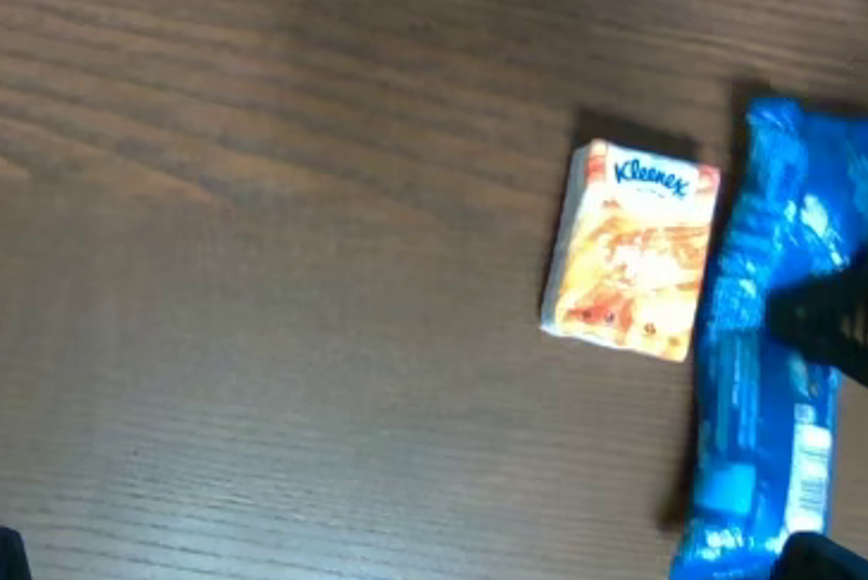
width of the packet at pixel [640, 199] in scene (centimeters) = 5.4
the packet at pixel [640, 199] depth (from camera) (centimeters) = 28.2
